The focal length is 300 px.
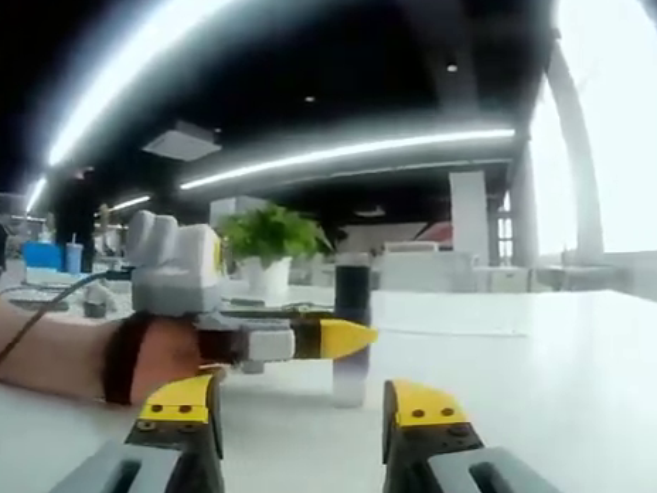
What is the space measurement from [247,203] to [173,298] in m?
4.641

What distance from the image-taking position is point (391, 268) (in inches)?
55.21

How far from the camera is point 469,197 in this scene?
443.7 cm

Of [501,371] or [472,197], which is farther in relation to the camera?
[472,197]

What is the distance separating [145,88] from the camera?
95.71 inches

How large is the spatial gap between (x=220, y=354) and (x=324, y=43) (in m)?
2.695

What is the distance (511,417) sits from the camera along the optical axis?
17.7 cm

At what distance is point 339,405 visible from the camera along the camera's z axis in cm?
23.0

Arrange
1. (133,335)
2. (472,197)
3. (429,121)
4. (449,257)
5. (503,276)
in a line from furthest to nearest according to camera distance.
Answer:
(472,197)
(429,121)
(503,276)
(449,257)
(133,335)

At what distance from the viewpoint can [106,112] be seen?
2.635 metres

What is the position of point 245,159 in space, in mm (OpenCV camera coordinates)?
(-1245, -1320, 4298)

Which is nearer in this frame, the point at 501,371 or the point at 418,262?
the point at 501,371

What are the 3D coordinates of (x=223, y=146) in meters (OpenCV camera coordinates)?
(-1.468, -1.401, 3.867)

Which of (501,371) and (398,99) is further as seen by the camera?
(398,99)

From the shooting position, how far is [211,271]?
21.0 cm

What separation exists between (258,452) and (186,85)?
3323mm

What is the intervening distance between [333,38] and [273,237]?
211.5cm

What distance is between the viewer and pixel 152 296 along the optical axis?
186 mm

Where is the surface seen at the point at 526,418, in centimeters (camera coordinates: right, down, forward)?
(15.7, 13.5, 16.9)

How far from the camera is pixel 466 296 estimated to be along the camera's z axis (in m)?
0.937

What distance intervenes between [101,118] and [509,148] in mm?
5723

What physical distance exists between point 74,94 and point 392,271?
364.8 cm

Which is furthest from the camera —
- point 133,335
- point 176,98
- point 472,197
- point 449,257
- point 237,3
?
point 472,197
